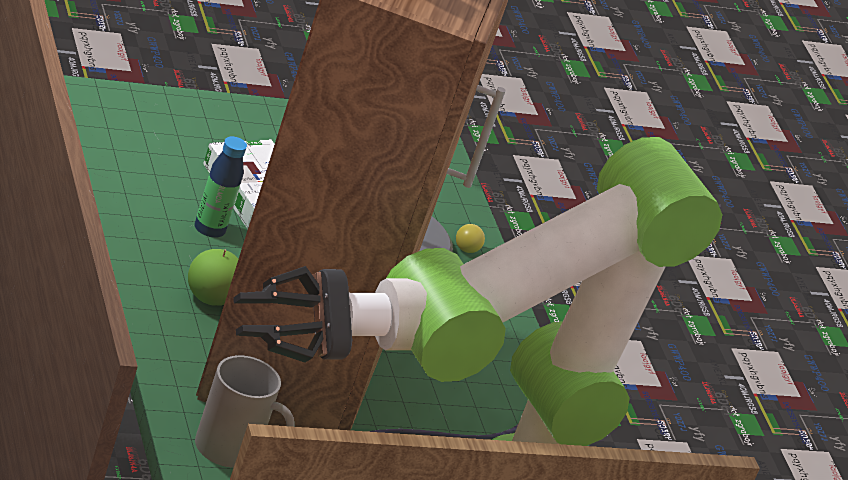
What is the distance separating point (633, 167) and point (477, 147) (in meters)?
0.361

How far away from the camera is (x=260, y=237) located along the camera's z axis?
362.6 centimetres

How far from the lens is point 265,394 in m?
3.693

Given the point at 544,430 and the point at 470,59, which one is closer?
the point at 470,59

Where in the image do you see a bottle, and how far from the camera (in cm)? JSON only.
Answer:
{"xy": [221, 189], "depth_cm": 401.2}

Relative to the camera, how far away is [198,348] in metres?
3.851

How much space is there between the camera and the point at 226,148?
398.9cm

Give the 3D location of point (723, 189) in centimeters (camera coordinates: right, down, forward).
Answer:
(58.1, -9.8, 593.8)

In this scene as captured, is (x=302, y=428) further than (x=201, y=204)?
No

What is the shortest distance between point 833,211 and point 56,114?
257.9 cm

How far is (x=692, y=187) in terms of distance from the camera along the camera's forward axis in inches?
138.77

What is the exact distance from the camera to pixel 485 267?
11.427 ft

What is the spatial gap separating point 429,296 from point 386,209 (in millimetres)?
165

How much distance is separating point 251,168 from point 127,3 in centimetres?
178.5

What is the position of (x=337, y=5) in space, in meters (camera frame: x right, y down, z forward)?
(-0.097, -0.264, 3.444)

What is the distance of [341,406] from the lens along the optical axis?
372.8 centimetres

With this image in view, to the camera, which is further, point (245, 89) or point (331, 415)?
point (245, 89)

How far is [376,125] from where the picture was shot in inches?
138.36
